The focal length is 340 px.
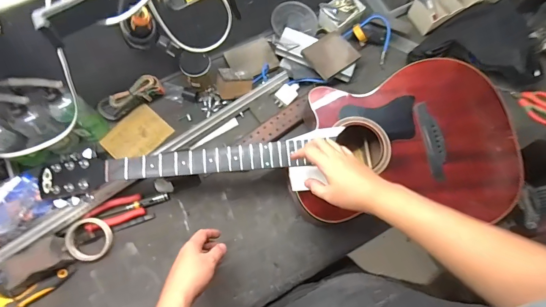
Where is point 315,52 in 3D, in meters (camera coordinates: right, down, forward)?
(0.109, -0.259, 0.861)

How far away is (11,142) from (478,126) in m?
0.946

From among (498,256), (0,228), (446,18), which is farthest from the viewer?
(446,18)

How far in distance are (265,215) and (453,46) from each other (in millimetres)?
655

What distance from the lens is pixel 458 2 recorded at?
3.046ft

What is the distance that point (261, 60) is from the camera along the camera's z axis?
857mm

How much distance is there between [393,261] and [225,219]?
0.473m

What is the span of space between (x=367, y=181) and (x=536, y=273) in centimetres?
22.8

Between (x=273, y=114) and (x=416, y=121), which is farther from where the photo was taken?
(x=273, y=114)

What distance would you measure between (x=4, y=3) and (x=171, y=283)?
506mm

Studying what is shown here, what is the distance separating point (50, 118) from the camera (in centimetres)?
68.9

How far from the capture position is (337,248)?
73.3cm

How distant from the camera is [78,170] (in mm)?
681

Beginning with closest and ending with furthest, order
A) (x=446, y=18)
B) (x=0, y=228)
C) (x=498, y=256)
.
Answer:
(x=498, y=256) < (x=0, y=228) < (x=446, y=18)

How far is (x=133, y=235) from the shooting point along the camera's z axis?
73.4 centimetres

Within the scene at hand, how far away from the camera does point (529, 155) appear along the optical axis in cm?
108.4

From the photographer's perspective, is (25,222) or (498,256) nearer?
(498,256)

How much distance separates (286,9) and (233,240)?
0.561 meters

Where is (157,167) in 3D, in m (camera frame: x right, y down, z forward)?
(-0.230, 0.028, 0.667)

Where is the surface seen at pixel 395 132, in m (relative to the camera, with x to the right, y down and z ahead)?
(0.270, -0.046, 0.737)

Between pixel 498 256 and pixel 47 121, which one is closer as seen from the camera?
pixel 498 256

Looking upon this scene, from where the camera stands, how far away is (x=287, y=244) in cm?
74.0

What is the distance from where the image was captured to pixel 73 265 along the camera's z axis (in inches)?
27.82
